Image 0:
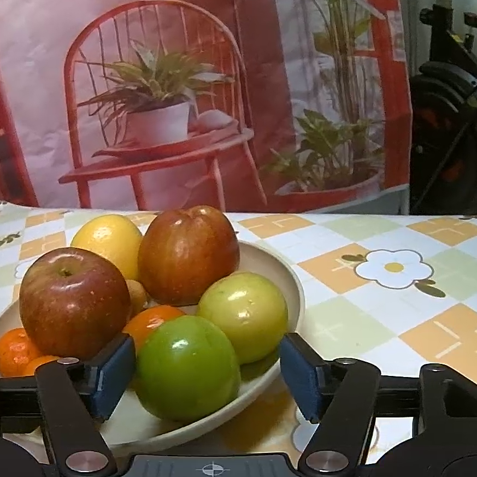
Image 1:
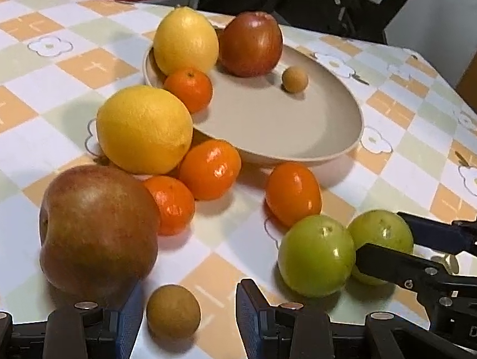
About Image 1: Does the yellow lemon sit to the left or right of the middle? left
